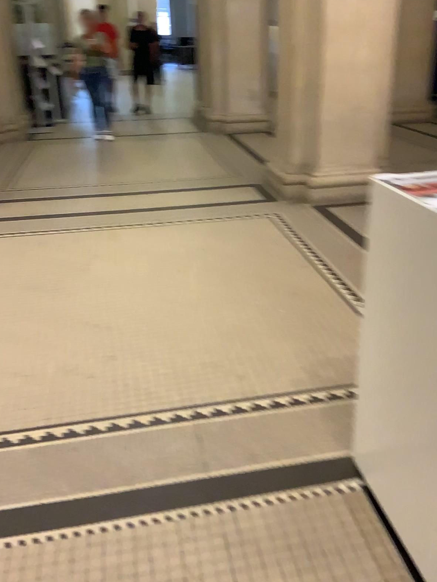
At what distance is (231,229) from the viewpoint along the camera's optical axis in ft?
14.7

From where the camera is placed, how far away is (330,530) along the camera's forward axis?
1771mm

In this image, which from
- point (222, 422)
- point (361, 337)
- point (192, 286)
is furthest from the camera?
point (192, 286)

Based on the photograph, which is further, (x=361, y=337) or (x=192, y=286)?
(x=192, y=286)

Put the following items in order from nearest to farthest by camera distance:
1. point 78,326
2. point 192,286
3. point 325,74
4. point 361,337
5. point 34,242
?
point 361,337 < point 78,326 < point 192,286 < point 34,242 < point 325,74

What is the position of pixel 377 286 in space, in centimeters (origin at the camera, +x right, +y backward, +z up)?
(47, -171, 1)

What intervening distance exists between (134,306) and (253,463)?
1.45 m

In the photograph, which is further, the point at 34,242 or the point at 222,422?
the point at 34,242

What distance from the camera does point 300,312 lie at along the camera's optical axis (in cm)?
315

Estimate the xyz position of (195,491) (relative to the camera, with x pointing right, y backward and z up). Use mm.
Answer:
(-76, -1934, -656)

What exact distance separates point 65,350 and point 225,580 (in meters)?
1.52

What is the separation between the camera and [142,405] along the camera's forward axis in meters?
2.39

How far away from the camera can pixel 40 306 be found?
3.31m

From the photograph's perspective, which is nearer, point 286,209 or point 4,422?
point 4,422

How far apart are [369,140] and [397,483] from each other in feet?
12.3

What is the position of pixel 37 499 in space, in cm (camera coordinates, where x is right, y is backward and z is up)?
(-58, -193, -68)

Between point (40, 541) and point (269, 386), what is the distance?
1.10 m

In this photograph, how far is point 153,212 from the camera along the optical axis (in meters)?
4.95

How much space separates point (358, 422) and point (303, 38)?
391 centimetres

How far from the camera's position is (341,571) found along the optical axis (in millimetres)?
1632

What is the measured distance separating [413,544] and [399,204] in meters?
0.97

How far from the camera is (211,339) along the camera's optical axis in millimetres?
2891

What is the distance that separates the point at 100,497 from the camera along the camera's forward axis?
1928mm
